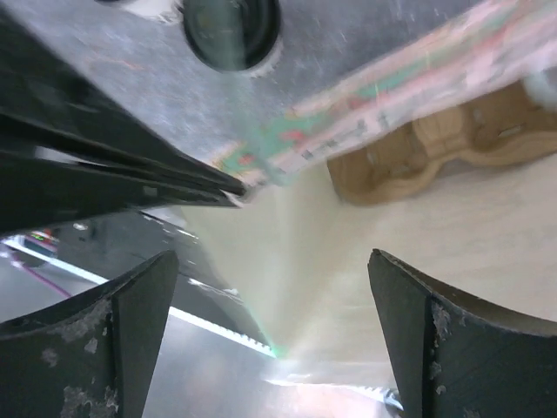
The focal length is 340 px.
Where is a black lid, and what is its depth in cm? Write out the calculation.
Pixel: (231, 34)
Edges: (185, 35), (278, 35)
Apparent size = 278 − 185 = 93 px
Real size ≈ 8.0 cm
Distance = focal length × real size ÷ apparent size = 340 × 8.0 ÷ 93 = 29.2 cm
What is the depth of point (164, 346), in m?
0.509
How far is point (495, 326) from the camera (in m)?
0.067
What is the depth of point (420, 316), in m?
0.097
